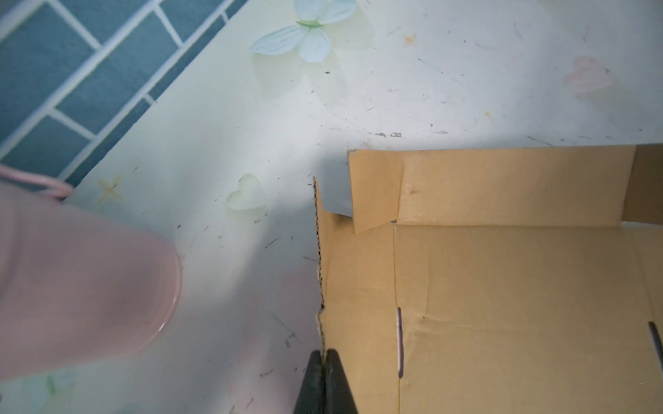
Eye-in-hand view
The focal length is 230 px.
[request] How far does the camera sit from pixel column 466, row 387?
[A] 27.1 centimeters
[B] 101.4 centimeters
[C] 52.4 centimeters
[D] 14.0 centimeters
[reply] D
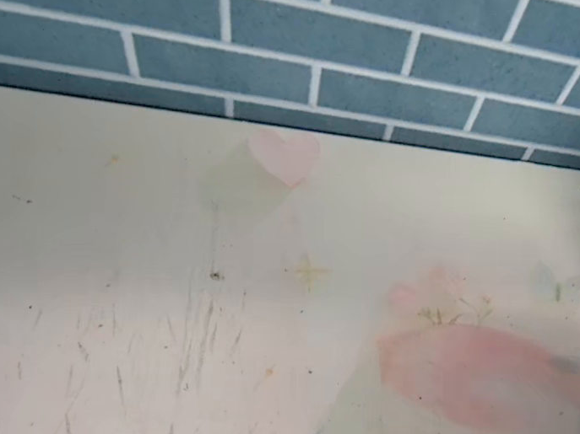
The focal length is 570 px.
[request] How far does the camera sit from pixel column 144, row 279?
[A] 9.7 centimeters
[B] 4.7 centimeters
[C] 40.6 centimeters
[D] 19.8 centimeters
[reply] C
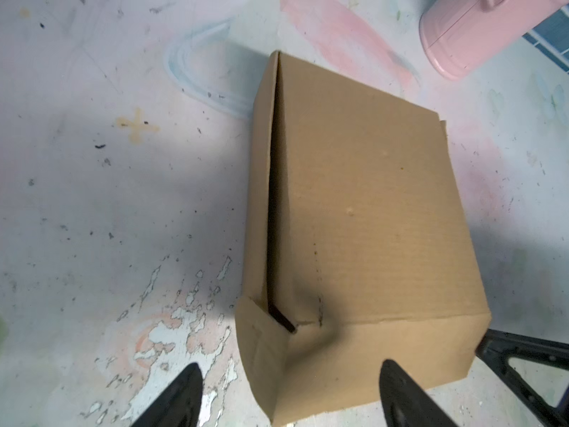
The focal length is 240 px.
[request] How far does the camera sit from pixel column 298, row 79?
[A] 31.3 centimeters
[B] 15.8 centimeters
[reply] B
